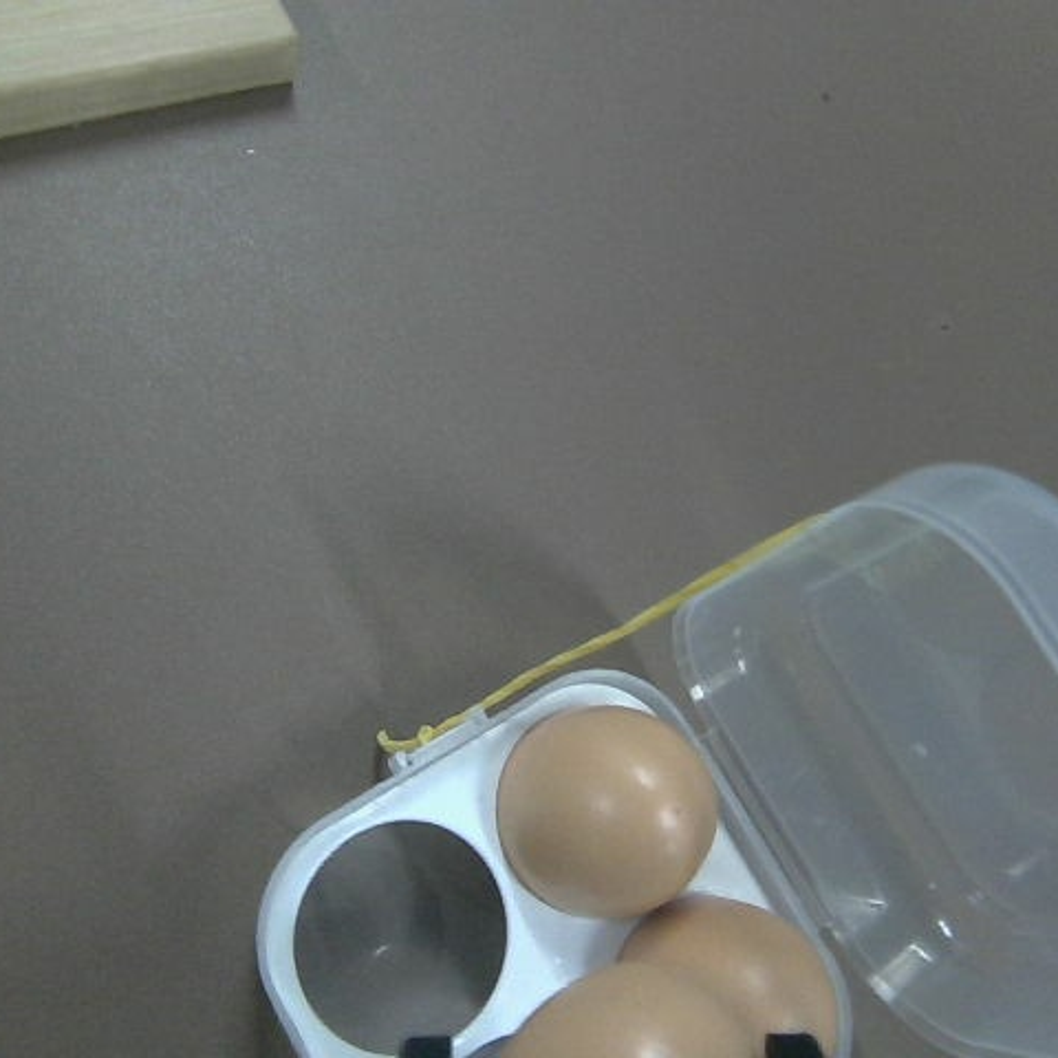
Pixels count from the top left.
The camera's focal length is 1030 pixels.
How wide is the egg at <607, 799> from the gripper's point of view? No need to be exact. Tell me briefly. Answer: 4 cm wide.
